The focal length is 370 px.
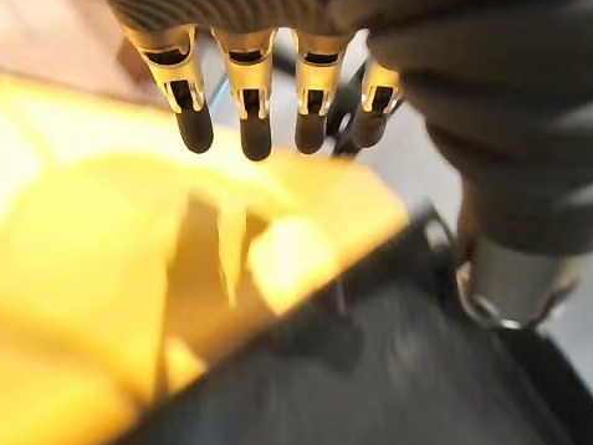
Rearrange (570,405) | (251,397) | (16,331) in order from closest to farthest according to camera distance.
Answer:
(16,331)
(251,397)
(570,405)

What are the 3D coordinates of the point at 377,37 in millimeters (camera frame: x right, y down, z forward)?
(12, -28, 56)

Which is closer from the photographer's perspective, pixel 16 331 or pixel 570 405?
pixel 16 331

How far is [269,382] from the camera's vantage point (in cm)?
9.2

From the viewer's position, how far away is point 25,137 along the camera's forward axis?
128 millimetres

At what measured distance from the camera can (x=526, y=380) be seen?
0.714 feet

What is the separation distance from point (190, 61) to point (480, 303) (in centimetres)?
9.7

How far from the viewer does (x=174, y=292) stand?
0.09 metres

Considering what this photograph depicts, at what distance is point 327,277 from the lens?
7.19 inches

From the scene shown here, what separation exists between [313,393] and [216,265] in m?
0.05

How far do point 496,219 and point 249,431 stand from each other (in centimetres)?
6.3

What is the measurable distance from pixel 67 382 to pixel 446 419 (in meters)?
0.15

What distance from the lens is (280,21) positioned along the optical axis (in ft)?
0.23

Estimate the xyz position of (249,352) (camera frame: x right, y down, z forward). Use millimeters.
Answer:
(-11, 31, 90)

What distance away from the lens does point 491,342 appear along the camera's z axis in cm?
22.9

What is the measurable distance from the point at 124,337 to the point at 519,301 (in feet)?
0.28

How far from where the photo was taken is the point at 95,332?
7.3 centimetres

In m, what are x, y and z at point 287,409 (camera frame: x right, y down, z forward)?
(-0.002, 0.044, 0.092)

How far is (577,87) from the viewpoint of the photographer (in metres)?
0.04

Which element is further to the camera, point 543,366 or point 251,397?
point 543,366

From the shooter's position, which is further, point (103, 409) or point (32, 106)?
point (32, 106)

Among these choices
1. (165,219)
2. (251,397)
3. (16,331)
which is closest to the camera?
(16,331)

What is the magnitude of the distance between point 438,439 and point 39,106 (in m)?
0.20
